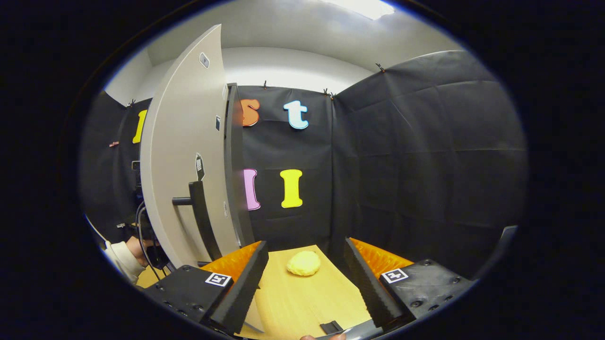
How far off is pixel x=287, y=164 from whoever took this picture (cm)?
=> 94.3 centimetres
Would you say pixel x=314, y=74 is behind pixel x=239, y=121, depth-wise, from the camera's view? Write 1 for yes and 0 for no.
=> 1
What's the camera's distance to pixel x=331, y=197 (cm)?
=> 105.0 centimetres
